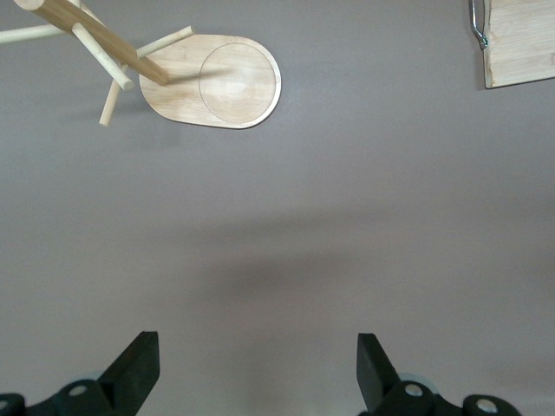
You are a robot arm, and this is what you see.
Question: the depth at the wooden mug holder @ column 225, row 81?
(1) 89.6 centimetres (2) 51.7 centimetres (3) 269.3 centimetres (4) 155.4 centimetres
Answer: (2) 51.7 centimetres

